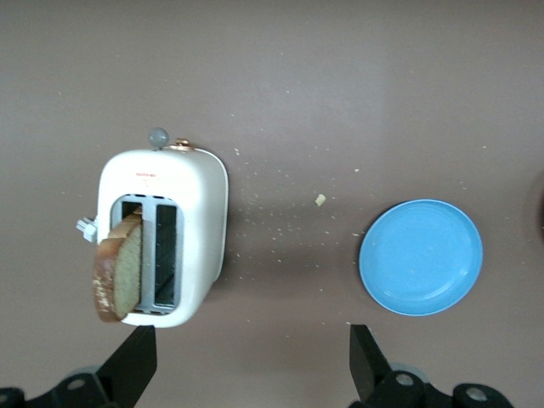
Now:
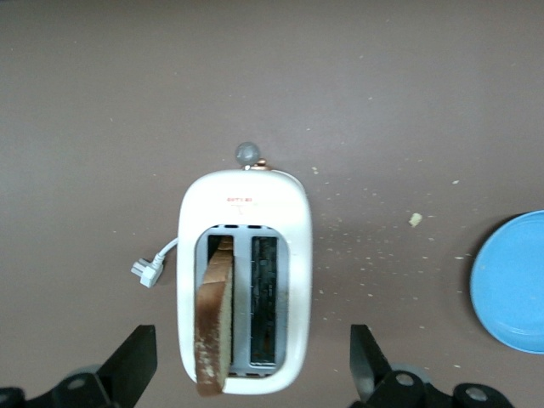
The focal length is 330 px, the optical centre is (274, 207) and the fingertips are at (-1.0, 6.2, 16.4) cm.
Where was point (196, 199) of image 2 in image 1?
[112, 171]
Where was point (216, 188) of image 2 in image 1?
[128, 164]
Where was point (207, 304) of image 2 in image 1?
[104, 253]
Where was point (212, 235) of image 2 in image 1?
[125, 202]
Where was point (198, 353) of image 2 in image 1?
[95, 288]
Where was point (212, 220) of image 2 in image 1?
[125, 190]
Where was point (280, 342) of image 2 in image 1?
[177, 289]
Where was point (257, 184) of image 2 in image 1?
[162, 163]
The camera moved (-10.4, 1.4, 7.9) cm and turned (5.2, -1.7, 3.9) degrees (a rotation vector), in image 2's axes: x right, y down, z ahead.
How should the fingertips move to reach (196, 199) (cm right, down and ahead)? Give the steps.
Match in image 1: (112, 171)
Lens distortion: small
Without the rotation = (112, 171) rotated by (-5.2, 1.7, -3.9) degrees = (124, 212)
Shift in x = 124 - 196 = -72 px
Pixels from centre = 124 - 274 = -150 px
Depth = (focal length * move right - pixels from centre * move ahead) / shift = (330 * (-10.4) - (-150) * 7.9) / (-72) = (-3432 - (-1185)) / (-72) = -2247 / (-72) = 31.2 cm
Right of the camera = (x - centre x) * depth / focal length = (196 - 274) * 31.2 / 330 = -7.4 cm
Down from the camera = (y - centre y) * depth / focal length = (199 - 207) * 31.2 / 330 = -0.8 cm
Offset = (right, down, depth) - fingertips = (-7.4, -0.8, 31.2) - (-1.0, 6.2, 16.4) = (-6.4, -7.0, 14.8) cm
Between the fingers? no
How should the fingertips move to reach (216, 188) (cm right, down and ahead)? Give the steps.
Match in image 1: (128, 164)
Lens distortion: small
Without the rotation = (128, 164) rotated by (-5.2, 1.7, -3.9) degrees = (139, 204)
Shift in x = 139 - 216 = -77 px
Pixels from centre = 139 - 274 = -135 px
Depth = (focal length * move right - pixels from centre * move ahead) / shift = (330 * (-10.4) - (-135) * 7.9) / (-77) = (-3432 - (-1066.5)) / (-77) = -2365.5 / (-77) = 30.7 cm
Right of the camera = (x - centre x) * depth / focal length = (216 - 274) * 30.7 / 330 = -5.4 cm
Down from the camera = (y - centre y) * depth / focal length = (188 - 207) * 30.7 / 330 = -1.8 cm
Offset = (right, down, depth) - fingertips = (-5.4, -1.8, 30.7) - (-1.0, 6.2, 16.4) = (-4.4, -8.0, 14.3) cm
Between the fingers? no
